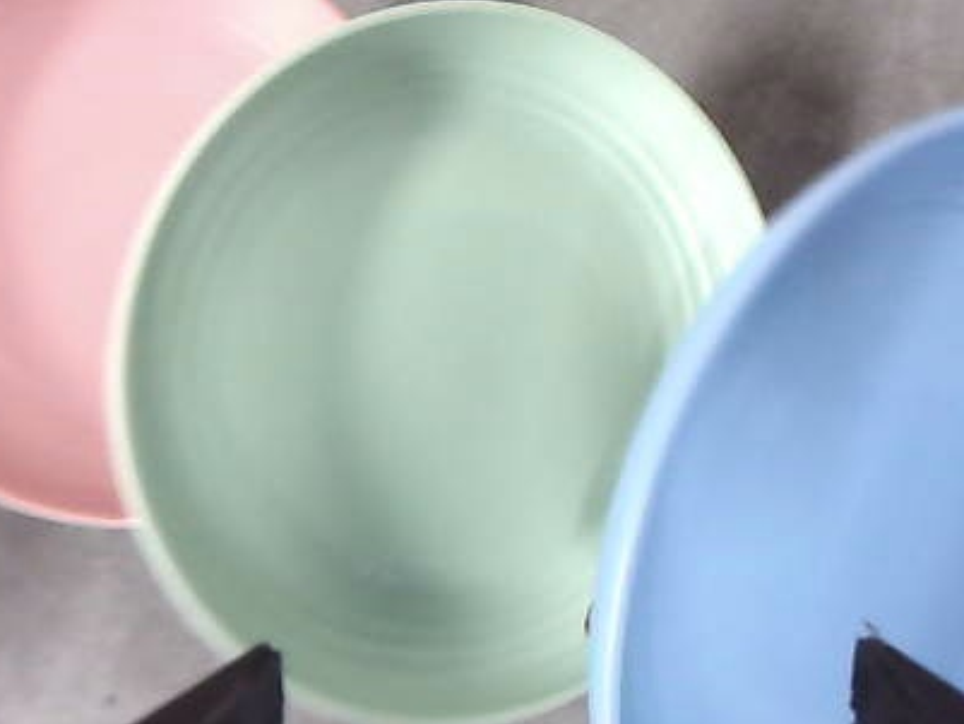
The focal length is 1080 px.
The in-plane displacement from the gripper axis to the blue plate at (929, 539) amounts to 89 mm to the right and 52 mm down.
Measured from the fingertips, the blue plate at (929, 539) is 167 mm away.
